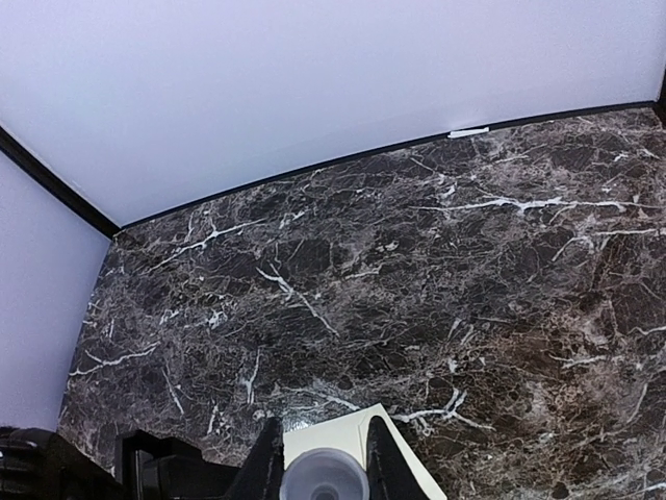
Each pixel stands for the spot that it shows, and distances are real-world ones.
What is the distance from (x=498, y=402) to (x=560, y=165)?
0.307 metres

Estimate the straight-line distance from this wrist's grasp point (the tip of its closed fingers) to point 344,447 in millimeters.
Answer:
275

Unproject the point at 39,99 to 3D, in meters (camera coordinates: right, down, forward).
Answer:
(-0.520, -0.276, 0.467)

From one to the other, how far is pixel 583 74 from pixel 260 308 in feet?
1.900

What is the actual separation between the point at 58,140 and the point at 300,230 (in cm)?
53.4

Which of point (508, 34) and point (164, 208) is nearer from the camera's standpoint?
point (508, 34)

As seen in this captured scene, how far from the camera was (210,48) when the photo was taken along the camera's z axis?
0.418 meters

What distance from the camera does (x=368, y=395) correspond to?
347 mm

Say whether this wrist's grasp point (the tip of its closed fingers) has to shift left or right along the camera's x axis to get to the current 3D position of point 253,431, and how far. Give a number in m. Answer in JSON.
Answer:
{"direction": "left", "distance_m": 0.082}

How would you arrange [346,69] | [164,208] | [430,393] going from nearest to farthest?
[430,393] → [346,69] → [164,208]

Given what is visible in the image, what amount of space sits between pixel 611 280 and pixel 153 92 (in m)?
0.661

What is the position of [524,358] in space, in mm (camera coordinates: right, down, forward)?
(196, 105, 299)

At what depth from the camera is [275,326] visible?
0.439 meters

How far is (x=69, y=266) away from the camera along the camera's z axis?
666 millimetres

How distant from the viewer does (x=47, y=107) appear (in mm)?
485

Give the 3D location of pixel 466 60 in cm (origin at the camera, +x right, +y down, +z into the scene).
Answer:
(19.3, -25.6, 40.9)

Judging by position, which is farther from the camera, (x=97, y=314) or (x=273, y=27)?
(x=97, y=314)

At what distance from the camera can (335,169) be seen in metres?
0.546

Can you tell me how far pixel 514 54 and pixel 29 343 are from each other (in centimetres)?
97.8

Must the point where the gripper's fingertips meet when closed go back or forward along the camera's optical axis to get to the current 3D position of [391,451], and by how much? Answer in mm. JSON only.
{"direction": "back", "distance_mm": 20}

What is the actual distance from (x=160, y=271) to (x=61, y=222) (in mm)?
330

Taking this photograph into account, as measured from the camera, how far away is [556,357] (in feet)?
0.934

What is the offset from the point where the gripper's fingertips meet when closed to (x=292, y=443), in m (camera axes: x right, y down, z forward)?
(-0.033, 0.155, 0.253)

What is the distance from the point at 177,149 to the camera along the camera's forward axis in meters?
0.580

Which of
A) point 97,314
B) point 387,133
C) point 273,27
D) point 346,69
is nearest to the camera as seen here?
point 273,27

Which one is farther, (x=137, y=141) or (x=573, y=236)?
(x=137, y=141)

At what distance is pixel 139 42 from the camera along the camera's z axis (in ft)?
1.314
